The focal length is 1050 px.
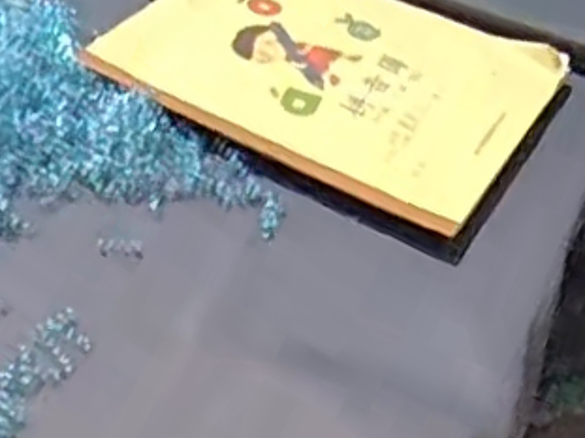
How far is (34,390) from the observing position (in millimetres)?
414

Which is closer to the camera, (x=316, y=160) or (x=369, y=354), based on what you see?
(x=369, y=354)

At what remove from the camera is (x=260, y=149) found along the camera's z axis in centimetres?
49.4

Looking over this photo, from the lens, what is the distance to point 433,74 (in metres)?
0.537

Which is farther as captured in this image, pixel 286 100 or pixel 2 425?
pixel 286 100

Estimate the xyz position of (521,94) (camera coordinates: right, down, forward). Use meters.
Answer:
(0.114, -0.062, 0.514)

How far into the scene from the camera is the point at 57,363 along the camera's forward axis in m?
0.422

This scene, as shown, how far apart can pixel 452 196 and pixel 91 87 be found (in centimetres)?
18.2

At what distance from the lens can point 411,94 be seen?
1.713 ft

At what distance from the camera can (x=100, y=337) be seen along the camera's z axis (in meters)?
0.430

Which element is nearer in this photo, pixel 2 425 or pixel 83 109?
pixel 2 425

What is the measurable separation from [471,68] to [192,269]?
0.621 feet

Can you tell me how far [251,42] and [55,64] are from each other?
10.0 centimetres

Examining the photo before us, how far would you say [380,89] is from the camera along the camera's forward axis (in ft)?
1.717

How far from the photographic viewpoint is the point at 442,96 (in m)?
0.524

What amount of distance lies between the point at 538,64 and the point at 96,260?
9.53 inches

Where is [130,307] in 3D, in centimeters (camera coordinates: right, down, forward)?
(-6.5, 3.6, 44.0)

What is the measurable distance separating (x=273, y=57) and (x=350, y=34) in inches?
1.82

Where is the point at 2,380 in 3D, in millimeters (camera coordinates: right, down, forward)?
(-109, 61, 417)

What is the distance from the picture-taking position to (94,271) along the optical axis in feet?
1.491

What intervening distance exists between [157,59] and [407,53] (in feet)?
0.422
